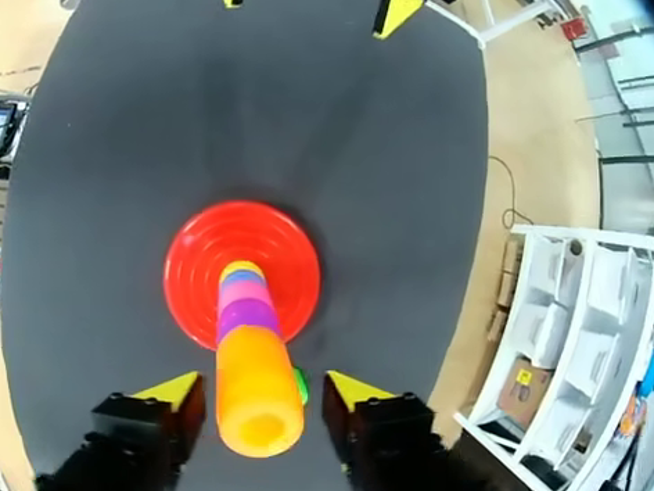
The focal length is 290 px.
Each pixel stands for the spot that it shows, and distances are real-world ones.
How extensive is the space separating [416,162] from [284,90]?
190 mm

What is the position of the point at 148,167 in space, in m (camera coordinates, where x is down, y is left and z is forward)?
(-0.093, 0.193, 0.275)

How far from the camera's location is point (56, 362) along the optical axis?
24.2cm

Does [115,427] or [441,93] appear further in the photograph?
[441,93]

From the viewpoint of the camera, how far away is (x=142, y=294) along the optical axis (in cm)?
28.1

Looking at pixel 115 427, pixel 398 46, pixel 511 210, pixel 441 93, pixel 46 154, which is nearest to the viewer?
pixel 115 427

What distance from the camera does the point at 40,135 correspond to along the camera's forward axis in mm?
219

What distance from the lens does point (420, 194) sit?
37.6cm

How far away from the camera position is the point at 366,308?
14.35 inches

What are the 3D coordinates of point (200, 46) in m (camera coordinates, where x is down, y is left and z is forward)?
(-0.254, 0.141, 0.278)

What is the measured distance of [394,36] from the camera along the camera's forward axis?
0.35 meters

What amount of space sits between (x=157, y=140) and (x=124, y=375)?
29.3 cm

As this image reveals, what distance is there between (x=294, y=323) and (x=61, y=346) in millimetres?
314

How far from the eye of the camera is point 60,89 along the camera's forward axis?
221mm

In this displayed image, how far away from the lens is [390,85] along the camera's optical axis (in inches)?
13.90

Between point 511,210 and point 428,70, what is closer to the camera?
point 428,70

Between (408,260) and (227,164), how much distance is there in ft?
0.82
